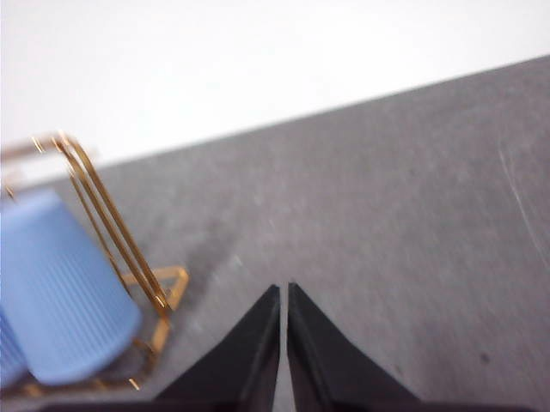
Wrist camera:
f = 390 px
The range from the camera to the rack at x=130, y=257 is 0.318 metres.
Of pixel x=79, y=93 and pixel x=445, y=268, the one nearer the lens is pixel x=445, y=268.
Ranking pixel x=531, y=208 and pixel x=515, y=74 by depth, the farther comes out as pixel x=515, y=74.
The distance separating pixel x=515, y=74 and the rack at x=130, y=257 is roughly 0.627 metres.
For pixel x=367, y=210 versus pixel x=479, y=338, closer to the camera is pixel x=479, y=338.
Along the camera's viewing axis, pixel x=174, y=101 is 0.725 metres out.
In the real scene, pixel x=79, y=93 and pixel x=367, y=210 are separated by 0.609 metres, point to point.
